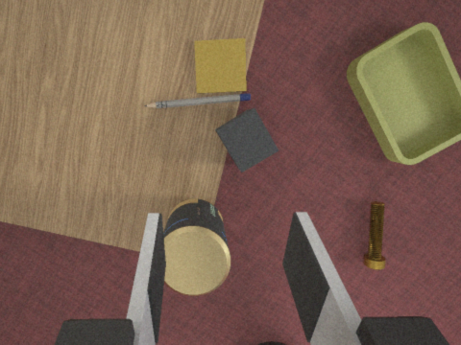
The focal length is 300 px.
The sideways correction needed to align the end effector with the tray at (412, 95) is 25.4 cm right.
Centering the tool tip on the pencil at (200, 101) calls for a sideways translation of 0.4 cm left.
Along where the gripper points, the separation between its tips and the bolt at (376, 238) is 20.1 cm.
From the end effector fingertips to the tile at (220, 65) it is 29.7 cm.
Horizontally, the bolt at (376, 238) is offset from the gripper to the right.
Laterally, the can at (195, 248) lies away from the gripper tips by 1.0 cm left.
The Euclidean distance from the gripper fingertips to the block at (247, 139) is 23.4 cm.
